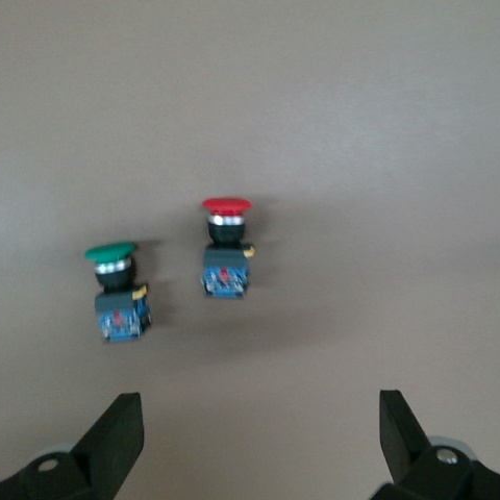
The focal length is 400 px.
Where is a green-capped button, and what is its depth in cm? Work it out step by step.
Pixel: (113, 252)
Endpoints: (86, 257), (135, 249)
Span in the image = sqrt((135 - 86)^2 + (257 - 249)^2) = 50 px
Actual span ≈ 3.9 cm
Distance from the camera = focal length * actual span / span in the image = 400 * 3.9 / 50 = 31.2 cm
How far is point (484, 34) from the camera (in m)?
0.32
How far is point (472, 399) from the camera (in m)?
0.38
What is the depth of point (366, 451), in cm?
38.6
